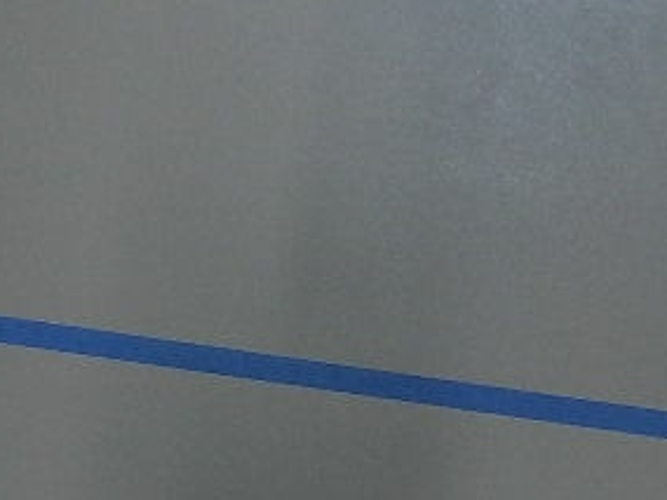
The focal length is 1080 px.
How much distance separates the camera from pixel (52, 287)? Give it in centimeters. 42.2 centimeters
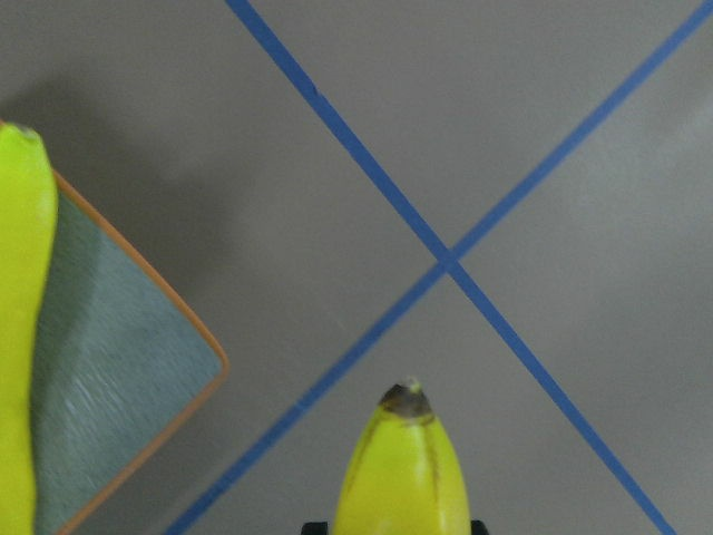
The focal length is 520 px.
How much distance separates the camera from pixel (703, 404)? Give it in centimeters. 37.5 centimeters
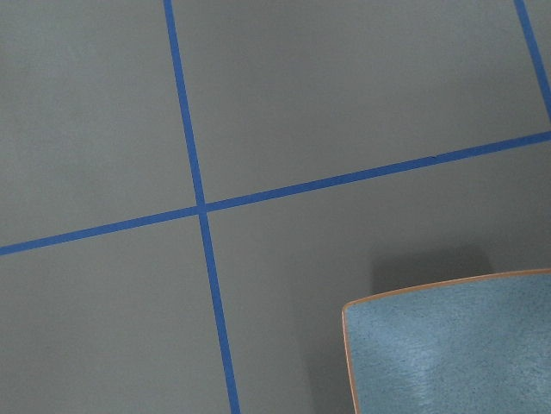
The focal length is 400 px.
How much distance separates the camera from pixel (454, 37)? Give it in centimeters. 47.1 centimeters
